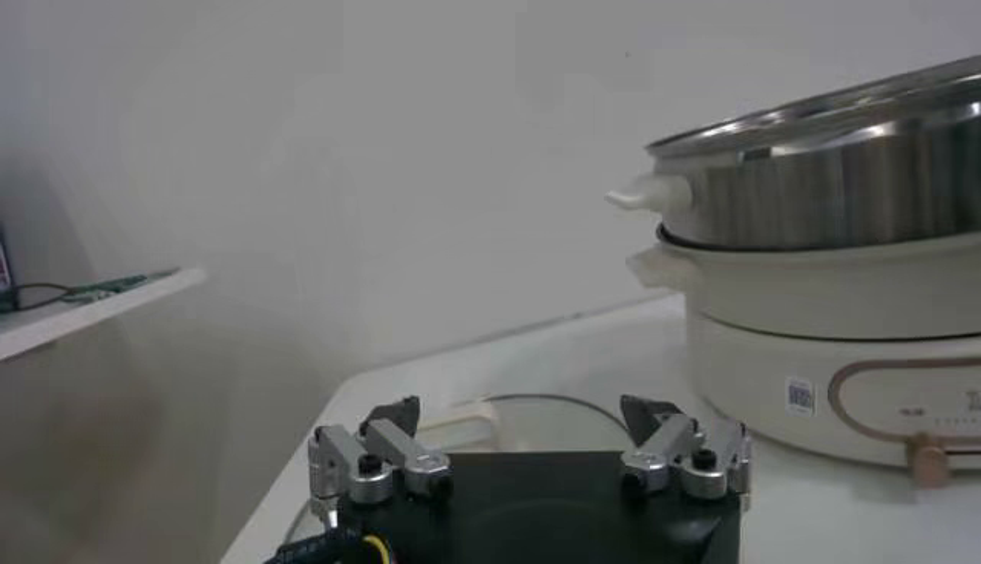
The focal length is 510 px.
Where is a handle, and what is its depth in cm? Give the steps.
Pixel: (655, 192)
Opposite edges: (622, 190), (692, 197)
Size in pixels = √((692 − 622)² + (197 − 190)²) = 70 px
Physical size ≈ 5.1 cm
Depth = focal length × physical size ÷ size in pixels = 510 × 5.1 ÷ 70 = 37.2 cm
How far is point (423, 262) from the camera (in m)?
0.710
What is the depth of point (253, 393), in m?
0.765
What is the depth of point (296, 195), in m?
0.689
